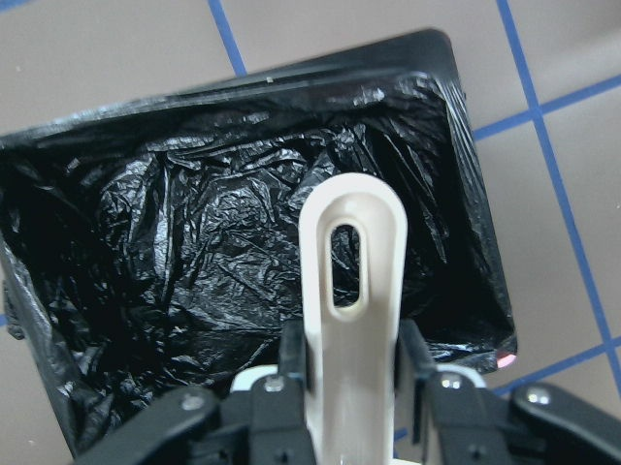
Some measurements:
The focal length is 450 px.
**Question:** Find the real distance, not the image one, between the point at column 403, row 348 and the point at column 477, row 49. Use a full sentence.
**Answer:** The point at column 403, row 348 and the point at column 477, row 49 are 35.2 centimeters apart.

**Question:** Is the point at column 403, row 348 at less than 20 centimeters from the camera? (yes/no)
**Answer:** Yes

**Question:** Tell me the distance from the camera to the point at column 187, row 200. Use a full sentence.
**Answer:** The camera is separated from the point at column 187, row 200 by 35.3 centimeters.

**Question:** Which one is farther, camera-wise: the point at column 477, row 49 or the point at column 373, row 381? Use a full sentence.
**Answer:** Between the point at column 477, row 49 and the point at column 373, row 381, the one lying at greater depth is the point at column 477, row 49.

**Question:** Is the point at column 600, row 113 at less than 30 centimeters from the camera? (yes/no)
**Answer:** No

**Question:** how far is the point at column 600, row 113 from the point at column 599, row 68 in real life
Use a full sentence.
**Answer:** The actual distance between the point at column 599, row 68 and the point at column 600, row 113 is close to 4.1 centimeters.

